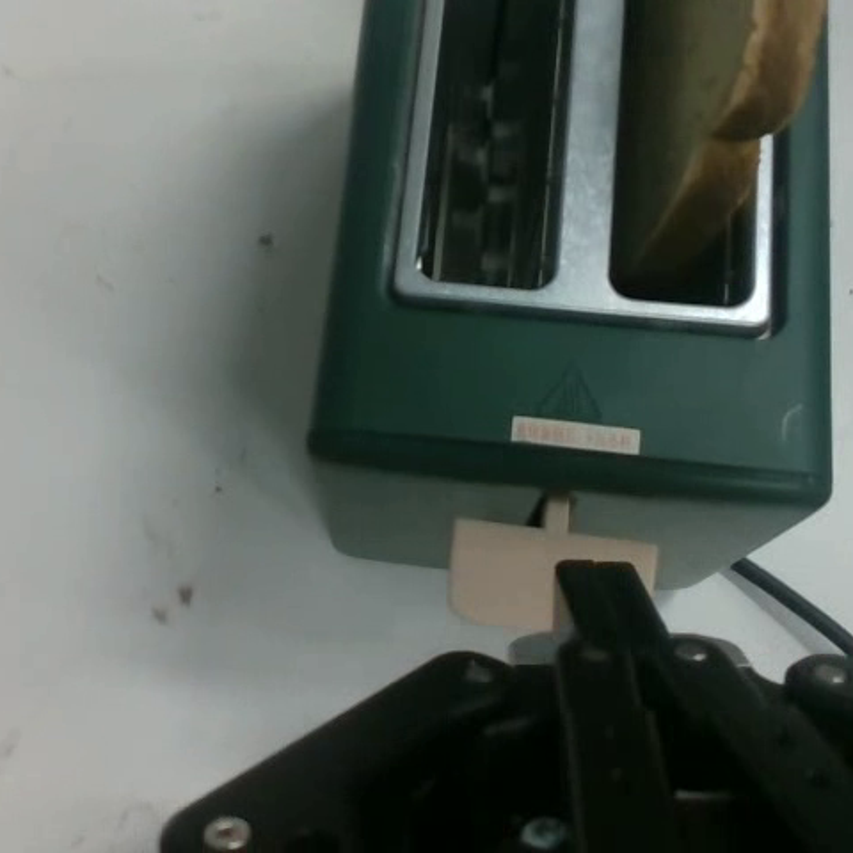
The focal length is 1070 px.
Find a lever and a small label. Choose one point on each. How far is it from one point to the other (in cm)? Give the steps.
Lever: at (516, 580), depth: about 25.8 cm
Small label: at (576, 436), depth: about 25.2 cm
Difference across the image: about 3.7 cm
Depth difference = 25.8 - 25.2 = 0.6 cm
Distance = sqrt(difference across the image^2 + depth difference^2) = sqrt(3.7^2 + 0.6^2) = 3.7 cm
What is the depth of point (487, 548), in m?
0.259
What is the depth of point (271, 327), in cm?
42.9
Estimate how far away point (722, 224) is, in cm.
27.6
